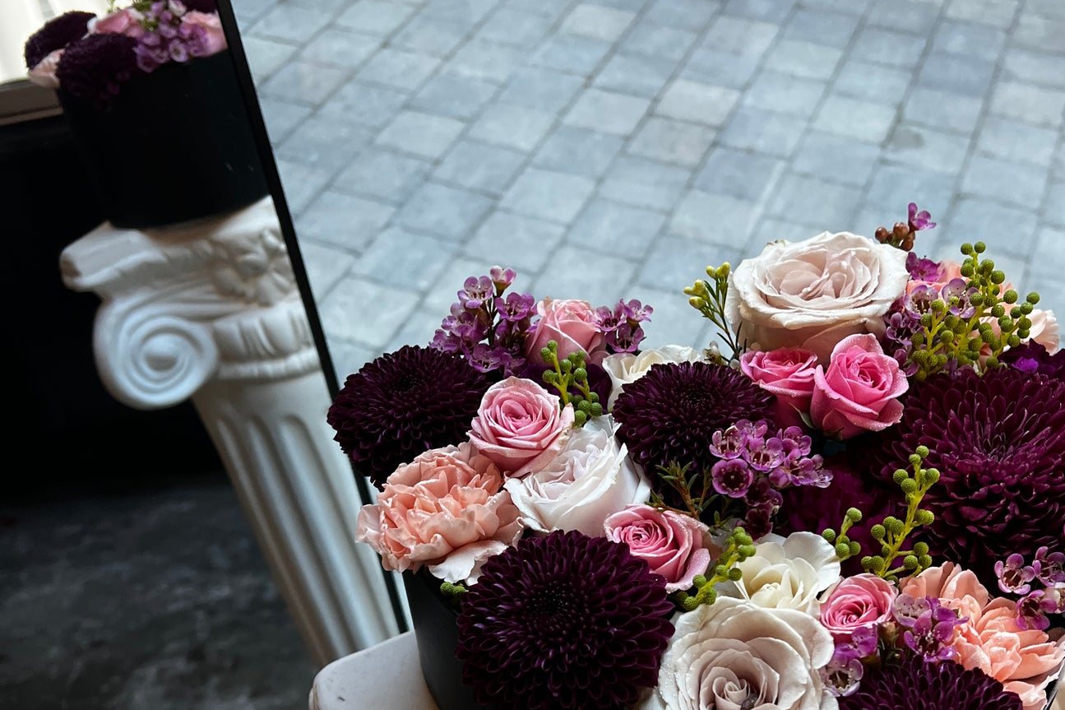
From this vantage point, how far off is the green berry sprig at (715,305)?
0.797 m.

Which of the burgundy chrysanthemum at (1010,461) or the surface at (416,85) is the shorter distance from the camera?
The burgundy chrysanthemum at (1010,461).

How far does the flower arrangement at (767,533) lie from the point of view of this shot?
0.689 m.

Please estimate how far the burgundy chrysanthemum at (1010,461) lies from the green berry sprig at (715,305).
0.177 m.

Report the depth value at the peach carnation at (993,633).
0.650 m.

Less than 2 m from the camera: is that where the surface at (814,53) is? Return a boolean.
True

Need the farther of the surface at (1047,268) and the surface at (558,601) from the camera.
The surface at (1047,268).

